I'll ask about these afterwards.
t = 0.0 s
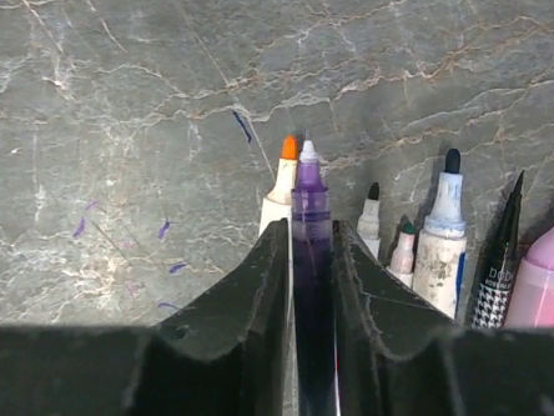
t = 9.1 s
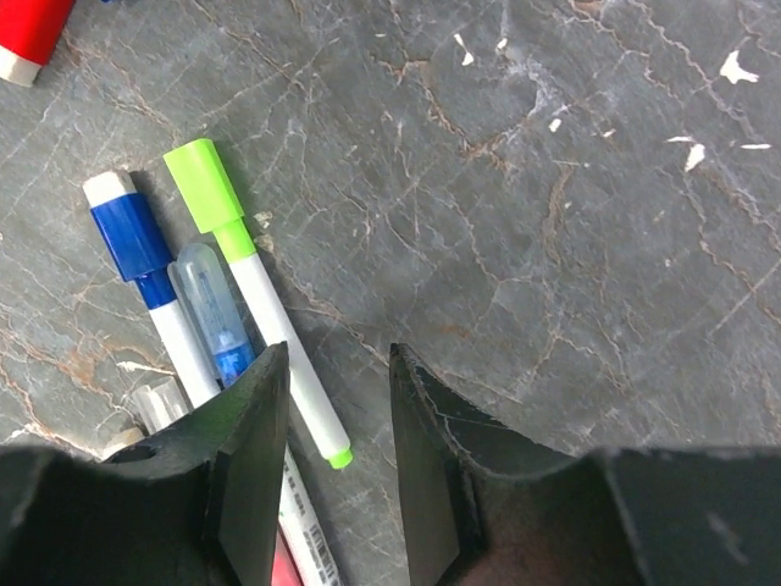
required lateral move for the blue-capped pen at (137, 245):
left
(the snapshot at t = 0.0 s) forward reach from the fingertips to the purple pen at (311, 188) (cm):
0.6
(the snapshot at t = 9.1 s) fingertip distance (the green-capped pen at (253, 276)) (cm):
3.4
